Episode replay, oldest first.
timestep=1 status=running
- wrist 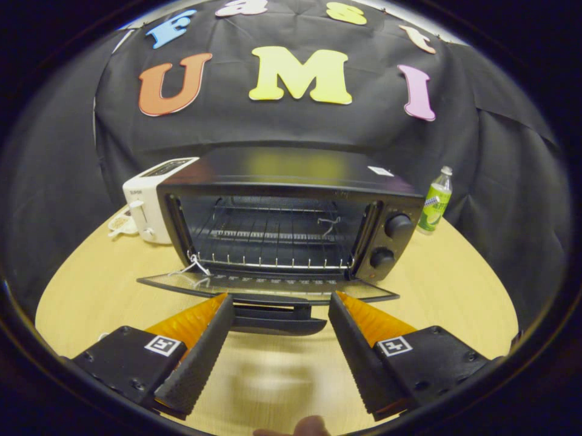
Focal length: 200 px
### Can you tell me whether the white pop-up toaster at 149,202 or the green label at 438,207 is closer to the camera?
white pop-up toaster

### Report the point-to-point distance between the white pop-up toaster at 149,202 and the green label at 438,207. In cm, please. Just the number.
63.5

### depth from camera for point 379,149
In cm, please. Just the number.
62.4

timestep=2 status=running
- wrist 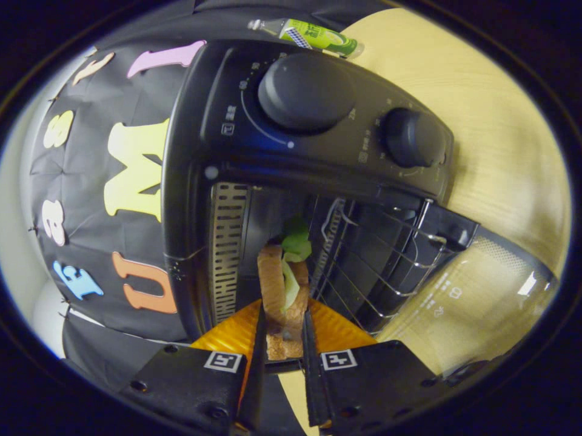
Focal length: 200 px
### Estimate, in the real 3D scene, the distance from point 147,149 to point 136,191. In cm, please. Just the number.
16.1

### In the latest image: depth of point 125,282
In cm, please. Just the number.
51.0

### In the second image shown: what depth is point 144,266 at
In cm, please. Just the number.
51.8

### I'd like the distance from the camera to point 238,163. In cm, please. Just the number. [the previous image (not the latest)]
26.0

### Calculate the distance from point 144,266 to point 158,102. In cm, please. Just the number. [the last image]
64.9

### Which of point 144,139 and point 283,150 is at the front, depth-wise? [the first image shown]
point 283,150

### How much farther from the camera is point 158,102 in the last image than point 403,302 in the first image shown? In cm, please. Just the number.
15.8

